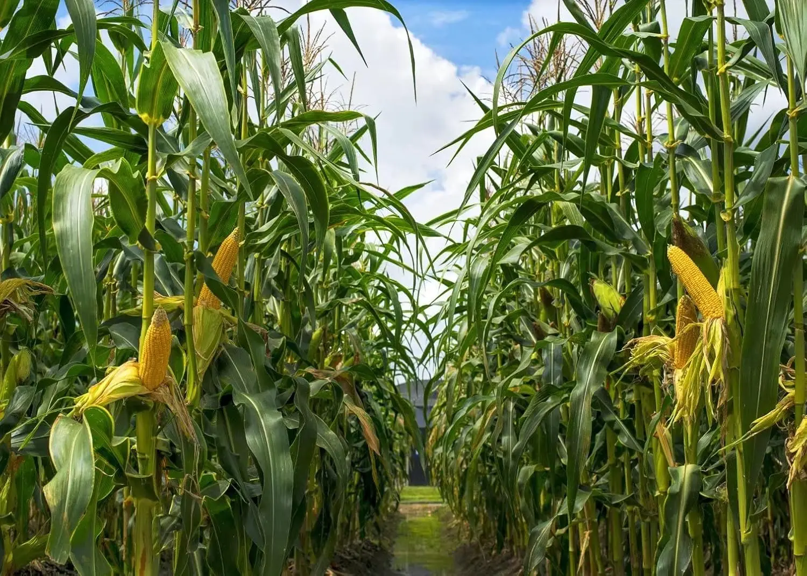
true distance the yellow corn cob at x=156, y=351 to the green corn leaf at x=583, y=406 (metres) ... 0.95
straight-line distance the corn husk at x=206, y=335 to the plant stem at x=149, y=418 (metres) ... 0.21
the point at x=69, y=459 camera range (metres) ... 1.86
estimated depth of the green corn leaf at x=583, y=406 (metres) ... 2.39
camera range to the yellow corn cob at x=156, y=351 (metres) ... 2.00
